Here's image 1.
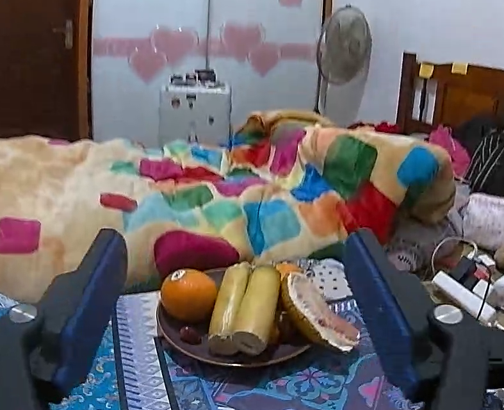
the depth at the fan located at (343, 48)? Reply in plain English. Roughly 1.89 m from the viewpoint.
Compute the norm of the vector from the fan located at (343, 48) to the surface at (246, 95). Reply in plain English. roughly 0.70 m
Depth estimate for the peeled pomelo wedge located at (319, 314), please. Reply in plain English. Somewhere near 0.40 m.
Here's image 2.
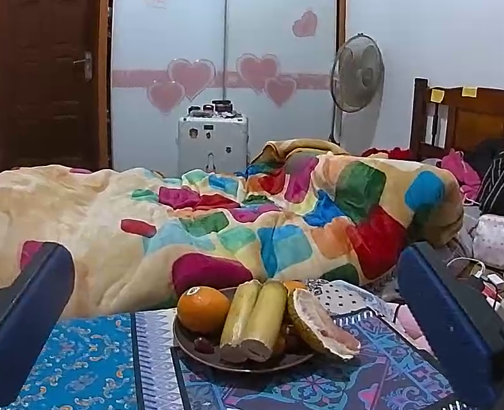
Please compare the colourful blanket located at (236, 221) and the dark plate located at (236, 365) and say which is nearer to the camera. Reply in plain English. It looks like the dark plate is nearer.
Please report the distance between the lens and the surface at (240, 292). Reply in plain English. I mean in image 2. That's 0.49 m.
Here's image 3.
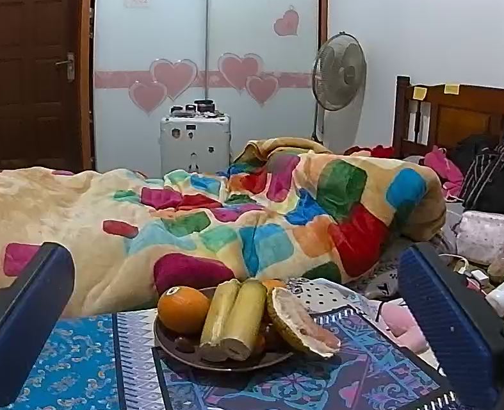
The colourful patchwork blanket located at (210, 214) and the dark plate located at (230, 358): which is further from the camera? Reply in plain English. The colourful patchwork blanket is the farther one.
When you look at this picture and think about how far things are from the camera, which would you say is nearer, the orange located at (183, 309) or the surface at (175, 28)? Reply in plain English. The orange located at (183, 309), I think.
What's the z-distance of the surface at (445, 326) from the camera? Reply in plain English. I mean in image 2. Approximately 0.10 m.
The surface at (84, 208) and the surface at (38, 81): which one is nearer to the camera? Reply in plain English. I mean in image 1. The surface at (84, 208), it seems.
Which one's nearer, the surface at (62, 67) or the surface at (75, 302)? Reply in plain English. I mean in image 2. The surface at (75, 302), it seems.
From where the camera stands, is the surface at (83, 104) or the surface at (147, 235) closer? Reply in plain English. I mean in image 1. The closer one is the surface at (147, 235).
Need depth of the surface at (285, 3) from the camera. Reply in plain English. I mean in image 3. Close to 2.27 m.
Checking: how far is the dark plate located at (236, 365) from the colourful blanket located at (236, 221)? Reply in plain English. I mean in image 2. It comes to 0.54 m.
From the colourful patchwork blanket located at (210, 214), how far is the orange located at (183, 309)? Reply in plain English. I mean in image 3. Around 0.53 m, point to point.
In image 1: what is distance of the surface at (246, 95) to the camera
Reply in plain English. Depth: 2.34 m.
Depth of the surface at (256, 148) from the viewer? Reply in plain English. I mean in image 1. Roughly 1.36 m.
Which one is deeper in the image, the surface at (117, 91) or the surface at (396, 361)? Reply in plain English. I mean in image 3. The surface at (117, 91) is the more distant one.
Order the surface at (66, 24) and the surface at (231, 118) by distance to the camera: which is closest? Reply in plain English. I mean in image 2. Closer: the surface at (231, 118)
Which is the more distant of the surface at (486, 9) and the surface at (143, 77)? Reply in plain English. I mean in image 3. The surface at (143, 77) is deeper.
